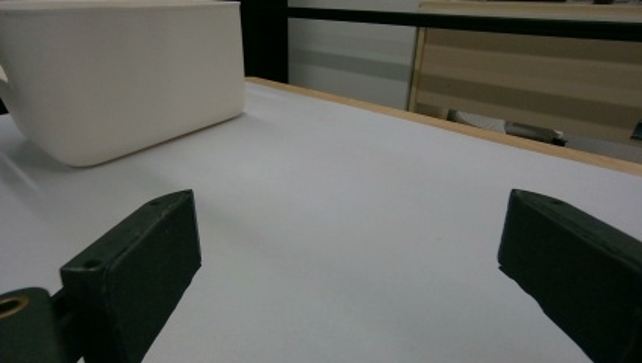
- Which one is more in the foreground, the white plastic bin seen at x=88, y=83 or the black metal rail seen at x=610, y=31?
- The white plastic bin
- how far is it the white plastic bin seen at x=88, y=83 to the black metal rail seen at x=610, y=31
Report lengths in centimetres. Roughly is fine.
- Around 109 centimeters
